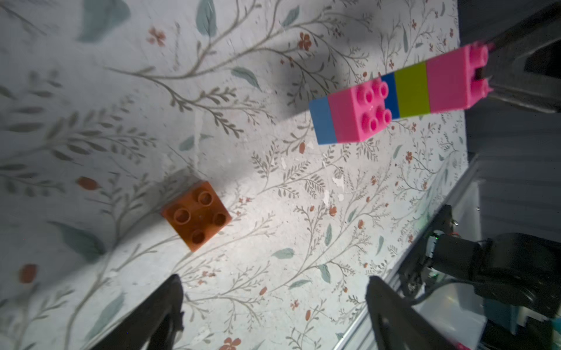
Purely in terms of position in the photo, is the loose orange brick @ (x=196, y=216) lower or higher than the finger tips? higher
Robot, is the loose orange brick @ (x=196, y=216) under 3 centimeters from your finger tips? no
